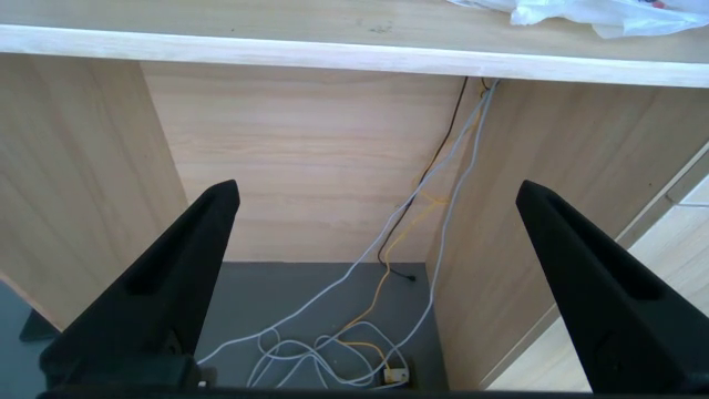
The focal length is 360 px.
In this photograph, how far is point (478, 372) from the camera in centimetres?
86.5

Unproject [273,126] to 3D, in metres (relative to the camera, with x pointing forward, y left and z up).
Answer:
(0.875, 0.195, 0.191)

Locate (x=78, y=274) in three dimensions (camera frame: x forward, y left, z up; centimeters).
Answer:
(59.4, 44.3, -10.3)

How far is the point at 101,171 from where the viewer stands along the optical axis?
0.645 meters

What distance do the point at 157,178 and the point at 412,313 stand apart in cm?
80.3

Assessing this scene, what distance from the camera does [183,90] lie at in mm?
798

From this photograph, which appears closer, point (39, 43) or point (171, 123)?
point (39, 43)

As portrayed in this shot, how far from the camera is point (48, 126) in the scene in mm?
528

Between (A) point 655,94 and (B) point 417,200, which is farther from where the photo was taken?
(B) point 417,200

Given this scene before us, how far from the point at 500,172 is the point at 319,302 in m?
0.677

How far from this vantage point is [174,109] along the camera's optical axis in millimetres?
830

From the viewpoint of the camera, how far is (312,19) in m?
0.276

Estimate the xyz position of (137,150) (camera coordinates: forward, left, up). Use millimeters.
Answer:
(758, 445, 119)

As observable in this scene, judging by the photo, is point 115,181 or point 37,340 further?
point 37,340

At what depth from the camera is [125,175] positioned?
716 millimetres

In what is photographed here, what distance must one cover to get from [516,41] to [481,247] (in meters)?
0.643

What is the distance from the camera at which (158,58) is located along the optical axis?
9.40 inches

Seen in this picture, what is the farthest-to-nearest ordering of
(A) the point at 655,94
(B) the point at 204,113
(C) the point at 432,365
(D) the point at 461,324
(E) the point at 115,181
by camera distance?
(C) the point at 432,365 > (D) the point at 461,324 > (B) the point at 204,113 > (E) the point at 115,181 > (A) the point at 655,94

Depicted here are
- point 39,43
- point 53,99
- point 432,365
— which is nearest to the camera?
point 39,43

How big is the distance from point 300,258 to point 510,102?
800 mm

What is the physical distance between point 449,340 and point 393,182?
0.468m

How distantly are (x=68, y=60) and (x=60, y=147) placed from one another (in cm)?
13.8

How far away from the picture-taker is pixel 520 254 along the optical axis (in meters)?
0.694
